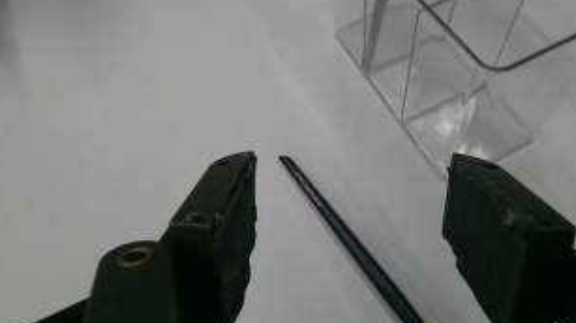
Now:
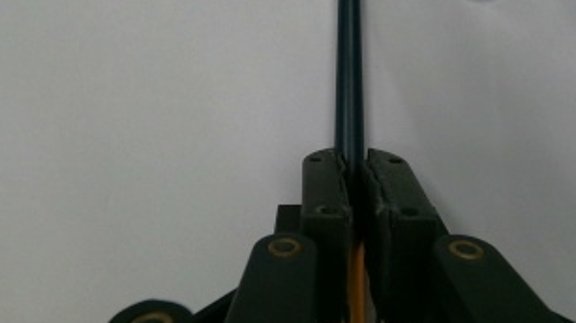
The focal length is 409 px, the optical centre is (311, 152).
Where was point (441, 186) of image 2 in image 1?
[453, 301]
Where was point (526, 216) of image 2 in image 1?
hidden
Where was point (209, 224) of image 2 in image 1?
out of view
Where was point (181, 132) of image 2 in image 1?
[289, 287]
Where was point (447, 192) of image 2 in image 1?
[457, 304]
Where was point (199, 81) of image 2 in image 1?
[295, 254]
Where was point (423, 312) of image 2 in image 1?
on the gripper
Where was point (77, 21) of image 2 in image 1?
hidden
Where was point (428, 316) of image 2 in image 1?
on the gripper
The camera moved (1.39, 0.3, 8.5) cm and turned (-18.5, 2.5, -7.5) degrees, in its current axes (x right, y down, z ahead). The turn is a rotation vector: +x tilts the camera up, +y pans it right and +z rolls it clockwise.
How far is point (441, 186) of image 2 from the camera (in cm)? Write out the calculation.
Match in image 1: (453, 301)
Lens distortion: small
Without the rotation = (453, 301) rotated by (18.5, -2.5, 7.5) degrees = (414, 177)
Parallax in x = 414 - 441 = -27 px
Pixels from centre = 414 - 311 = 103 px
Depth = (focal length * move right - pixels from centre * move ahead) / parallax = (409 * 1.39 - 103 * 8.5) / (-27) = (568.51 - 875.5) / (-27) = -306.99 / (-27) = 11.4 cm
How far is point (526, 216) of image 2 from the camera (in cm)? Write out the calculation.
Match in image 1: hidden, so can't triangulate
Depth ≈ 11.0 cm
